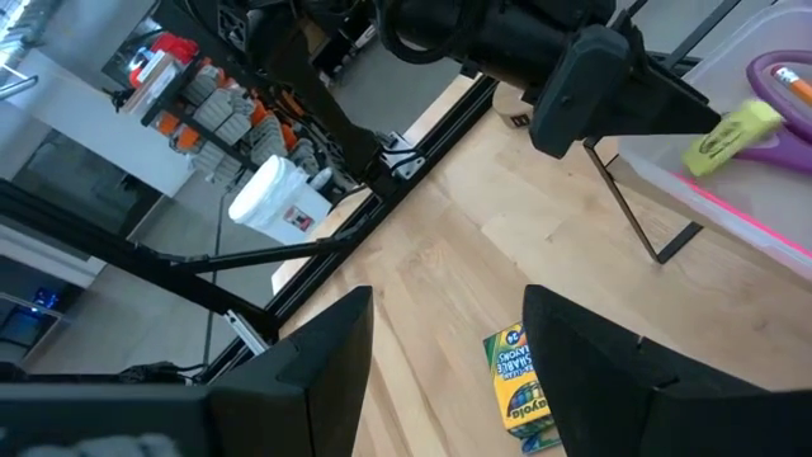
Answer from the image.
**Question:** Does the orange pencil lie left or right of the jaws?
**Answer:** right

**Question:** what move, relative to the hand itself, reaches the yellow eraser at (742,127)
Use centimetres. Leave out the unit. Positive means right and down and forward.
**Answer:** +18.9, -2.9, +15.3

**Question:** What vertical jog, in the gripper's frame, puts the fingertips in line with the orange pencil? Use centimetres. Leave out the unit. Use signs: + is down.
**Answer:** -5.7

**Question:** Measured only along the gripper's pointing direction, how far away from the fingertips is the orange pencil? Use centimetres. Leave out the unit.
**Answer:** 16.6

